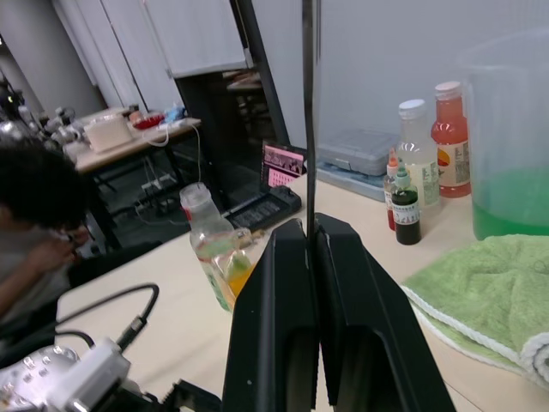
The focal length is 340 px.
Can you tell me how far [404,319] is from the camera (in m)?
0.061

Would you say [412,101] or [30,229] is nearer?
[412,101]

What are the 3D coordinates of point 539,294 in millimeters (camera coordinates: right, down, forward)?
(269, 92, 335)

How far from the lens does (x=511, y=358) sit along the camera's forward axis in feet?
1.077

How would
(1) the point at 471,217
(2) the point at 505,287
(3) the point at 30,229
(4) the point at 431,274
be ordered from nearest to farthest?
(2) the point at 505,287 < (4) the point at 431,274 < (1) the point at 471,217 < (3) the point at 30,229

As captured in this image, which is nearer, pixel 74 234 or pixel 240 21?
pixel 74 234

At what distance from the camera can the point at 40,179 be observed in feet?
2.800

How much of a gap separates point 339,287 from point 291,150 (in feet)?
3.620

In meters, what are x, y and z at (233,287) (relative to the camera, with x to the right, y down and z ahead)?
(-0.050, 0.103, 0.414)

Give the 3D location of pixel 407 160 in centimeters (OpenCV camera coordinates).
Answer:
(20.9, -6.8, 52.3)

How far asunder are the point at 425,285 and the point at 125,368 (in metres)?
0.362

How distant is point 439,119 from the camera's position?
566 mm

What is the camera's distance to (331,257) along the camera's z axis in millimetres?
71

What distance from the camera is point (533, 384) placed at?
12.59 inches

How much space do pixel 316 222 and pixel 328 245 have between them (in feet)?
0.042

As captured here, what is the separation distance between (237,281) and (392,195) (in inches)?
11.00

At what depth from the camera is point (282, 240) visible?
7.5 cm

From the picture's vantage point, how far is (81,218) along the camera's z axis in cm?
93.4

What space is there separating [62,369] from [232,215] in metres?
0.485

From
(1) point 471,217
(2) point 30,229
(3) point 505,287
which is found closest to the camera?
(3) point 505,287

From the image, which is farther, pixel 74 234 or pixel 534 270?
pixel 74 234

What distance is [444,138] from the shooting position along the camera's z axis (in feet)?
1.852

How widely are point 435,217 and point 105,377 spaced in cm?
53.9
